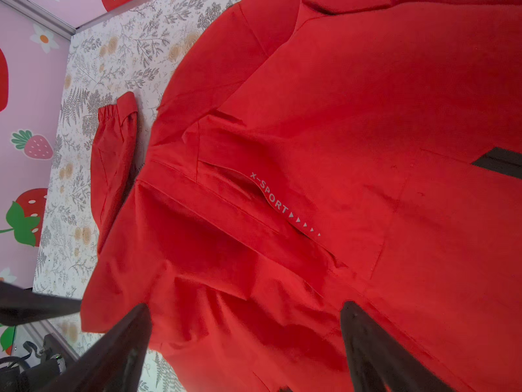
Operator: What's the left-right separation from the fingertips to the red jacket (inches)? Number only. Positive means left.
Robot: -2.6
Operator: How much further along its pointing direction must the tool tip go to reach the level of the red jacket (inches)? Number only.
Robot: 5.1
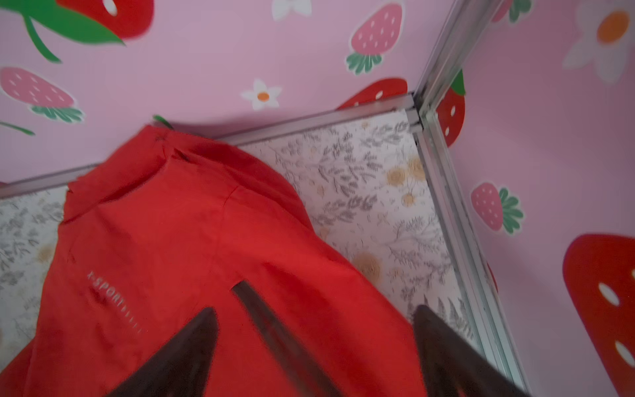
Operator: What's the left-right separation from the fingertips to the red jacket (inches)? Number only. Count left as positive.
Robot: 8.2
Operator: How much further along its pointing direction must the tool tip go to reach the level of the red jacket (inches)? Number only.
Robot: 7.8
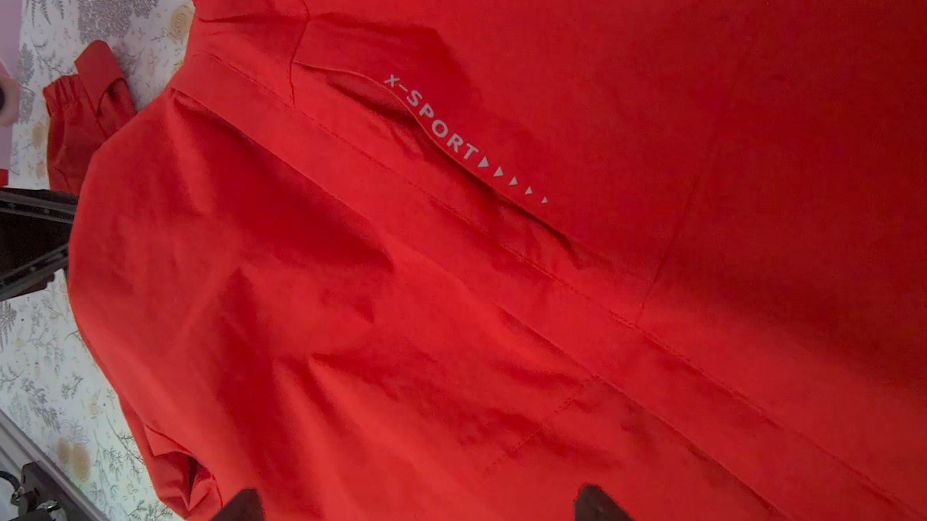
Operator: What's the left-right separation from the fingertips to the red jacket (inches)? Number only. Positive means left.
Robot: -1.7
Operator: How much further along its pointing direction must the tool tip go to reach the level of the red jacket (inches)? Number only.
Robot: 4.5
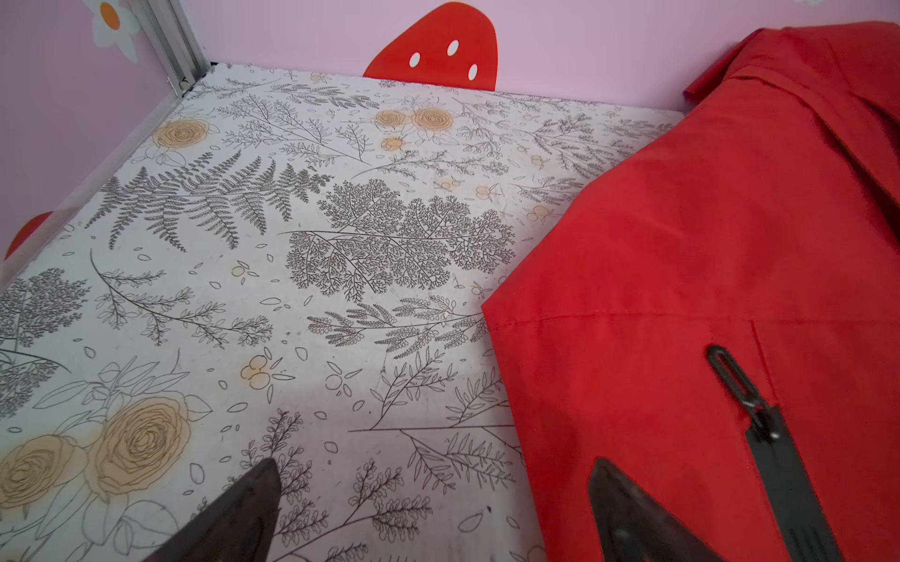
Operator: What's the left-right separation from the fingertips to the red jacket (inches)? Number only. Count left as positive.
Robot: -6.8
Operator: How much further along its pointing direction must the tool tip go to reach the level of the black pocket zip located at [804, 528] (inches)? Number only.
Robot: 0.4
